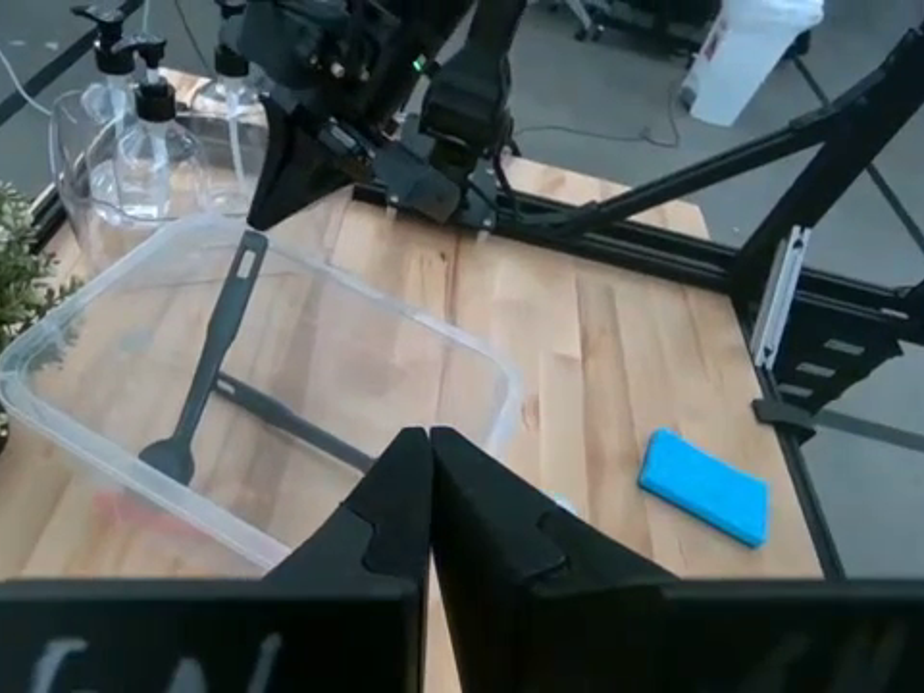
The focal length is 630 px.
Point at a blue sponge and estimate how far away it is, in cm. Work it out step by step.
Pixel: (688, 478)
Opposite edges: (644, 454), (767, 519)
Size in pixels = sqrt((767 - 644)^2 + (519 - 454)^2) = 139 px
Actual size ≈ 10.9 cm
Distance = focal length * actual size / size in pixels = 630 * 10.9 / 139 = 49.4 cm
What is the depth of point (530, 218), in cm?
71.0
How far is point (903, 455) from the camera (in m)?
1.851
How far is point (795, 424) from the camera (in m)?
0.602
